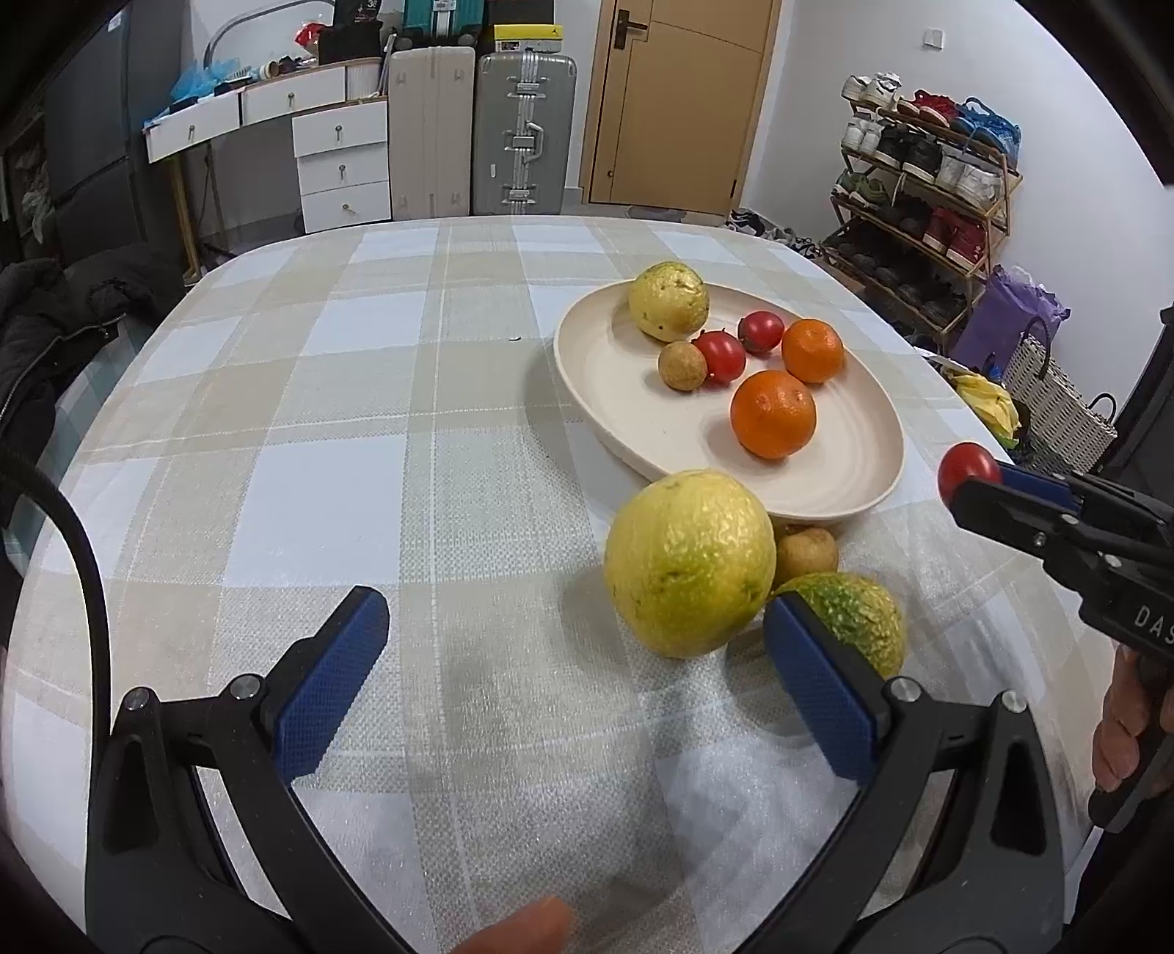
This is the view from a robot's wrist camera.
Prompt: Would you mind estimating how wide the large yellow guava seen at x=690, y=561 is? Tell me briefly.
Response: Somewhere near 5.2 centimetres.

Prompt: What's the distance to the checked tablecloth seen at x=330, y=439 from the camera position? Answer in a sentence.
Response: The camera is 19.0 centimetres from the checked tablecloth.

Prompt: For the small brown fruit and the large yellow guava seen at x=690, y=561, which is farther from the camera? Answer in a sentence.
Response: The small brown fruit is farther.

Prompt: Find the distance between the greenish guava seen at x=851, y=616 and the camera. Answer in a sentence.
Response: Its depth is about 10.9 centimetres.

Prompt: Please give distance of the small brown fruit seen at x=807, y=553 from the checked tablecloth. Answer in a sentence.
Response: That's roughly 20.9 centimetres.

